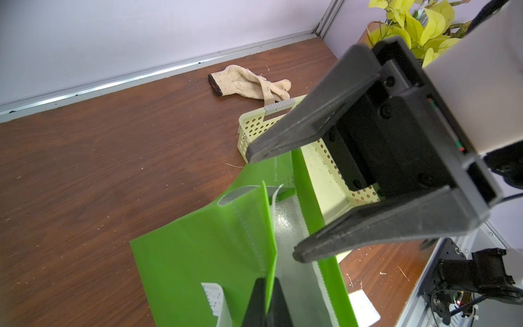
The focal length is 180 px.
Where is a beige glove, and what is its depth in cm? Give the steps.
Pixel: (235, 79)
Opposite edges: (208, 76), (287, 92)
Span in the image = √((287 - 208)² + (92 - 76)²) = 81 px
True span ≈ 20.6 cm
Distance = focal length · true span / span in the image = 180 · 20.6 / 81 = 45.8 cm
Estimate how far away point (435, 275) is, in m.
0.452
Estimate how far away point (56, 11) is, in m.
0.273
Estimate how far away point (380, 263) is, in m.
0.422
